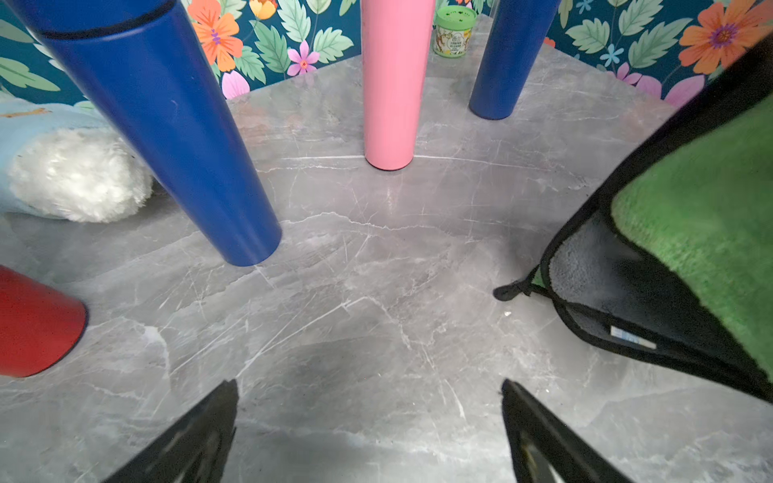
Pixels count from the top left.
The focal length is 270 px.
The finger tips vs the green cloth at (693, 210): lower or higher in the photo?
The finger tips are lower in the photo.
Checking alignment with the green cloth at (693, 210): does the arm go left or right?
Right, I think.
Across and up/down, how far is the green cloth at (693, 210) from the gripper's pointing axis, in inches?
Shift 6.0 inches right and 1.7 inches up.
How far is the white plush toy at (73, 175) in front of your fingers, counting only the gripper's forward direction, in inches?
About 5.0 inches.
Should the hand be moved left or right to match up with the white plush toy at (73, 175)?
Left, no doubt.
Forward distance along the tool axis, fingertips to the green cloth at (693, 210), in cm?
The green cloth at (693, 210) is 5.8 centimeters ahead.
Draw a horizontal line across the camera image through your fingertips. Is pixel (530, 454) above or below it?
Pixel (530, 454) appears below the fingertips in the camera image.
